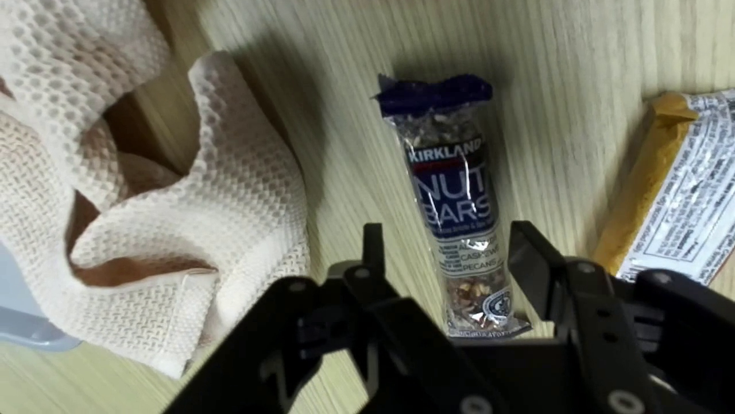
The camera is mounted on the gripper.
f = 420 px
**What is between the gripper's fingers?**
A Kirkland nut bar

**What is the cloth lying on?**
The cloth is lying on a pale wood-grain surface.

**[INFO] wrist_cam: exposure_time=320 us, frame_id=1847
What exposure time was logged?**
320 us

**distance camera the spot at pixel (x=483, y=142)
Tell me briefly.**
Maybe 17.1cm.

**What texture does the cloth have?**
The cloth has a bumpy, waffle-like knit texture.

